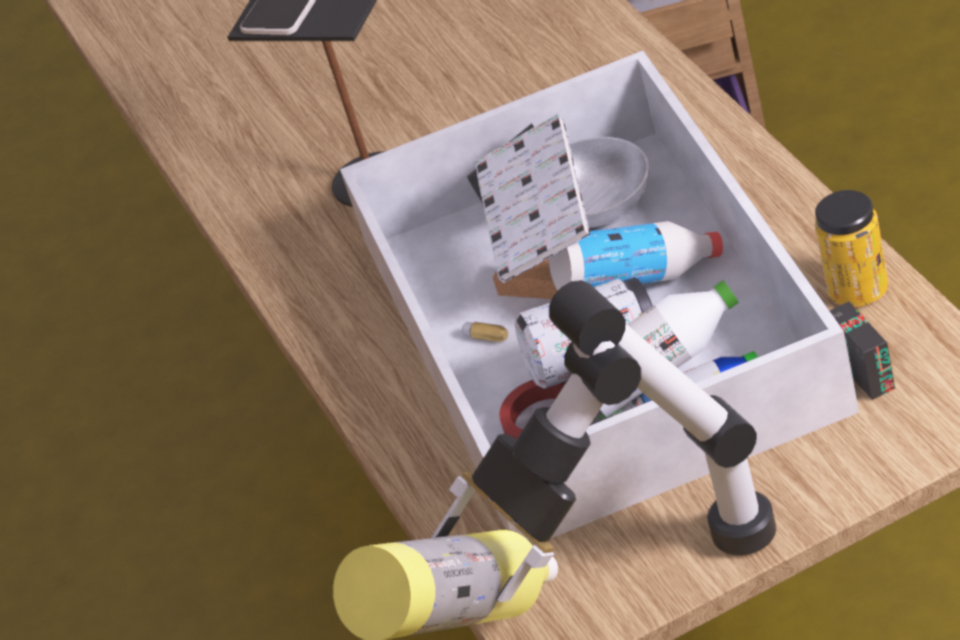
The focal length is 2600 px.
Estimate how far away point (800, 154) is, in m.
4.215
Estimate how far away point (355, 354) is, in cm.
307.5
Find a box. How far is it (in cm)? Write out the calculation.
Pixel: (865, 351)
Edges: (849, 301), (881, 394)
Size in pixels = √((881 − 849)² + (394 − 301)²) = 98 px
Actual size ≈ 10.8 cm
Depth = focal length × actual size / size in pixels = 2600 × 10.8 / 98 = 286.5 cm
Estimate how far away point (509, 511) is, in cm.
249.4
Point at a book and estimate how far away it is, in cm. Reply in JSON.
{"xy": [531, 198], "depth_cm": 299.6}
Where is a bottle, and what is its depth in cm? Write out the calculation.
Pixel: (633, 254)
Edges: (549, 265), (722, 243)
Size in pixels = √((722 − 549)² + (265 − 243)²) = 174 px
Actual size ≈ 20.7 cm
Depth = focal length × actual size / size in pixels = 2600 × 20.7 / 174 = 309.3 cm
